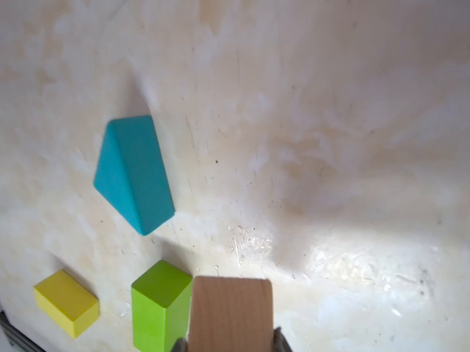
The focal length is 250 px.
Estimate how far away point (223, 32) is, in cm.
10.6
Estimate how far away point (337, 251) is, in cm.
11.7
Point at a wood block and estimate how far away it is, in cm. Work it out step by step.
Location: (231, 337)
Opposite edges: (188, 345), (271, 349)
Size in pixels = √((271 - 188)² + (349 - 345)²) = 83 px
True size ≈ 2.8 cm
Distance from the camera = focal length × true size / size in pixels = 250 × 2.8 / 83 = 8.4 cm
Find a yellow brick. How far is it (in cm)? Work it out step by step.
Location: (70, 304)
Opposite edges: (44, 280), (91, 324)
Size in pixels = √((91 - 44)² + (324 - 280)²) = 64 px
True size ≈ 6.5 cm
Distance from the camera = focal length × true size / size in pixels = 250 × 6.5 / 64 = 25.4 cm
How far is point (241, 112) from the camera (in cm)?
11.5
